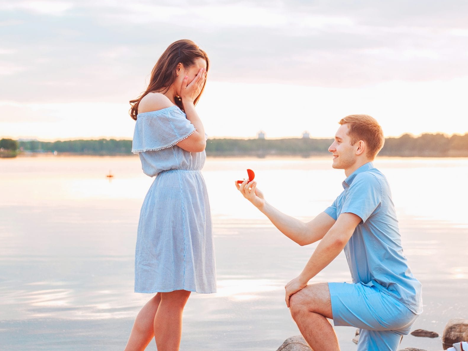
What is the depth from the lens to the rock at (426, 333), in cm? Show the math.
Opposite edges: (410, 332), (439, 335)
True span across the line of sight ≈ 29.7 cm
Span in pixels = √((439 − 410)² + (335 − 332)²) = 29 px
Focal length ≈ 660 px
Depth = focal length × true span ÷ span in pixels = 660 × 29.7 ÷ 29 = 675.9 cm
